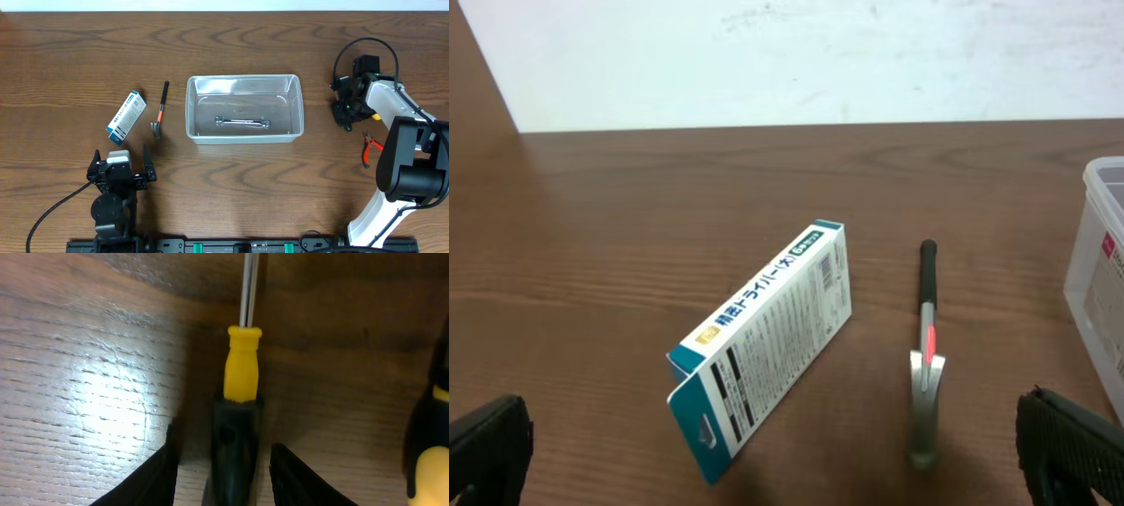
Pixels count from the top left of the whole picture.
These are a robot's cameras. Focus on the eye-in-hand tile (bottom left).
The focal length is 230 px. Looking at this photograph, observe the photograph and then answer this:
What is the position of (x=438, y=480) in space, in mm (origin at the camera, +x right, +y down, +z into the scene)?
(81, 38, 85)

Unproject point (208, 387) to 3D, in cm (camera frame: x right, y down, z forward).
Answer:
(-0.5, 0.3, 8.8)

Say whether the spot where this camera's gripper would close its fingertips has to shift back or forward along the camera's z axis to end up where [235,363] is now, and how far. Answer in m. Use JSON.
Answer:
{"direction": "back", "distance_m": 0.021}

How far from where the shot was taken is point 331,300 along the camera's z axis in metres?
0.079

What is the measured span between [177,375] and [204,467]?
0.146 ft

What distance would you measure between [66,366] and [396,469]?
0.152m

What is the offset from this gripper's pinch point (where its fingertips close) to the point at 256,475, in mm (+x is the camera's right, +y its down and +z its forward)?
(16, 10, 10)

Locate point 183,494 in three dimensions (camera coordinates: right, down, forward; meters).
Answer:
(-0.018, 0.054, 0.106)

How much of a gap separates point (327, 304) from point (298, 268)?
0.055ft

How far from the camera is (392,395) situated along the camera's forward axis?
3.73 inches

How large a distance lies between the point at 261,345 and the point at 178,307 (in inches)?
1.26

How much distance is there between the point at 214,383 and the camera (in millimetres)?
87

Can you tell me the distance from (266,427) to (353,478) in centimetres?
5.6

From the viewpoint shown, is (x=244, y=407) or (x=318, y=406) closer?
(x=244, y=407)

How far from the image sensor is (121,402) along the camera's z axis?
0.287 feet

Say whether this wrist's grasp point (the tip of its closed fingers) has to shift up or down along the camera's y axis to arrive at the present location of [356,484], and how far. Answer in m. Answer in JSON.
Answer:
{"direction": "down", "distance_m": 0.017}

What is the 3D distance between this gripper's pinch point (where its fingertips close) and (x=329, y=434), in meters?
0.049

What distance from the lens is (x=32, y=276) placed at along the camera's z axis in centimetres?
7.0

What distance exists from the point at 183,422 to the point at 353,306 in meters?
0.077

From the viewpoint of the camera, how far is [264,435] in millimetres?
97

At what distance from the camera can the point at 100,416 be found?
0.089 metres

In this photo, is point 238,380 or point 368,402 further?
point 368,402

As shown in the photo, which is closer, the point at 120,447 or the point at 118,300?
the point at 118,300

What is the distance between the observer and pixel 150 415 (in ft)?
0.296

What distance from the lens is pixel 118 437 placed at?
3.66 inches
